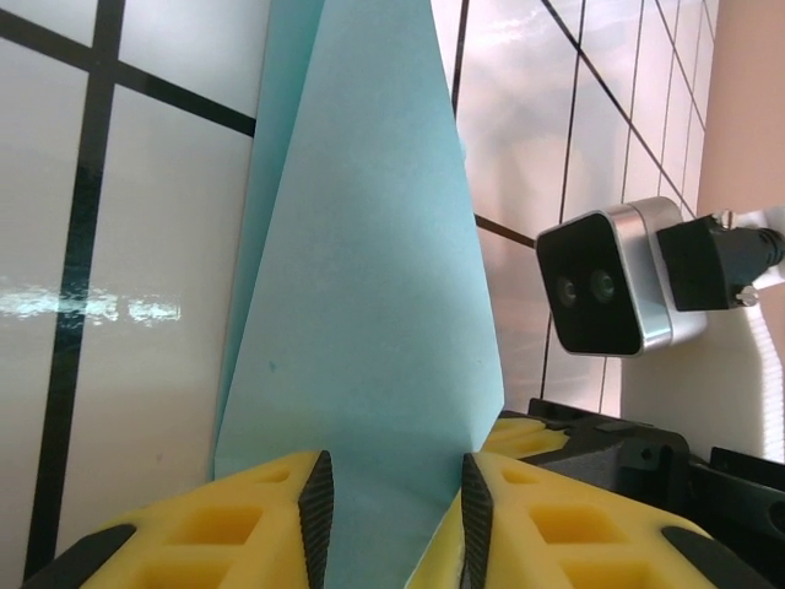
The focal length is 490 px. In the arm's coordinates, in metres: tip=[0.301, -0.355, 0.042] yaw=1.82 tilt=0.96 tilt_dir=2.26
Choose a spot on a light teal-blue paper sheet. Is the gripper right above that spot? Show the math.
Light teal-blue paper sheet: pixel (369, 356)
Going straight down, the gripper lands at: (368, 463)
Gap right in the picture ≈ 0.003 m
Gap up in the picture ≈ 0.021 m
Picture right, in the arm's axes = (cos(yaw), sin(yaw)) = (cos(1.82), sin(1.82)) = (-0.247, 0.969)
Picture up, in the arm's axes = (-sin(yaw), cos(yaw)) = (-0.969, -0.247)
Move = gap right · picture right + gap up · picture up = 0.003 · (-0.247, 0.969) + 0.021 · (-0.969, -0.247) = (-0.021, -0.002) m
New position = tip + move = (0.301, -0.355) + (-0.021, -0.002) = (0.280, -0.357) m
Length of the move = √((-0.021)² + (-0.002)²) = 0.021 m
Lined up (within 0.02 m)? 0.021 ≥ 0.02, so no
